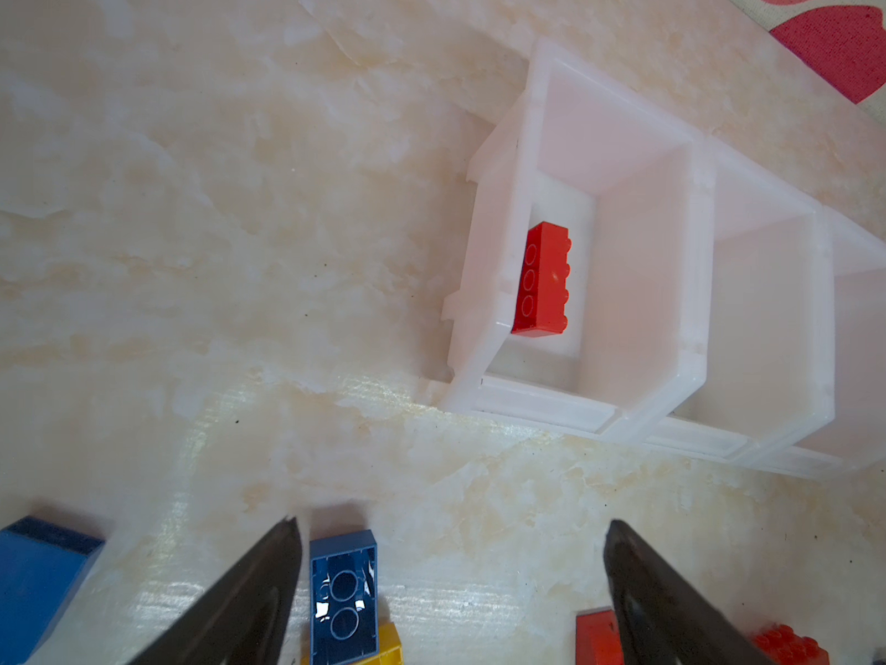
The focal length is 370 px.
<question>Measuring how far the blue lego at x=343, y=557 is from the red lego at x=546, y=269, with the tape's end hooked on the blue lego at x=343, y=557, which way does the tape run across the photo: right or left?</question>
<answer>Right</answer>
<question>If a tool must reach the blue lego at x=343, y=557 from the side not facing the red lego at x=546, y=269, is that right or left, from the camera's view?</question>
<answer>Left</answer>
<question>In a NumPy image array indexed as img[row, col] with row 0 at the top, is the row index of the blue lego at x=343, y=557 larger than that of the red lego at x=546, y=269?</question>
<answer>Yes</answer>
